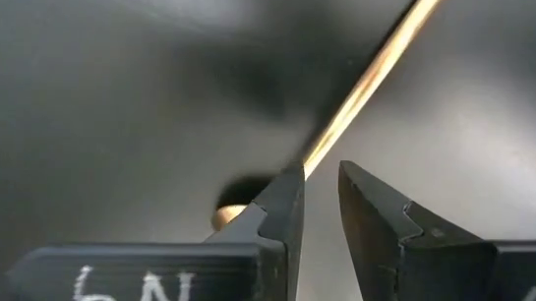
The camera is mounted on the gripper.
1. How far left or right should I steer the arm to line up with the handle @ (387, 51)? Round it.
2 cm right
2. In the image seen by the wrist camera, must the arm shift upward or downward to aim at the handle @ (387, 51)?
up
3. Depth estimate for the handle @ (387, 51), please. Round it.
about 12 cm
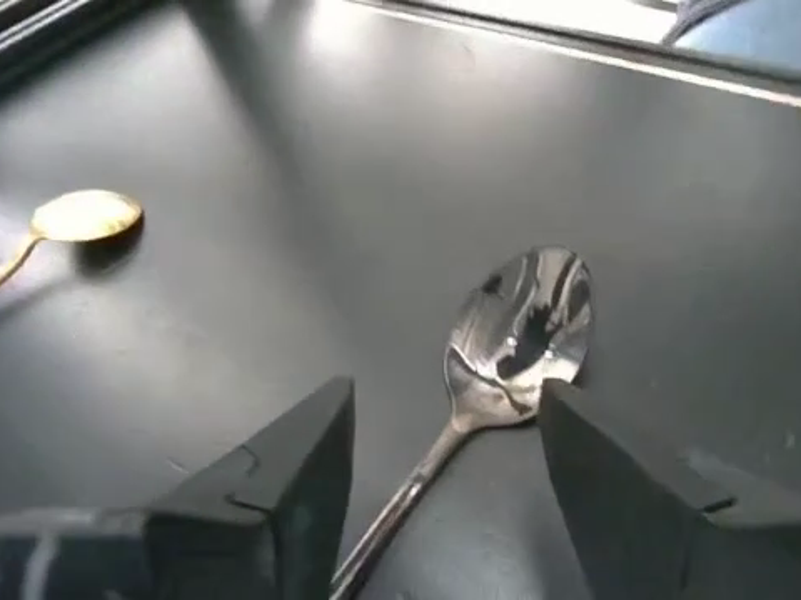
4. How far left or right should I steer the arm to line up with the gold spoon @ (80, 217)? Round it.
14 cm left
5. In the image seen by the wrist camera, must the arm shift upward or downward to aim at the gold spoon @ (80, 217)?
up
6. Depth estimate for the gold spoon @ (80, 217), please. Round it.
about 21 cm
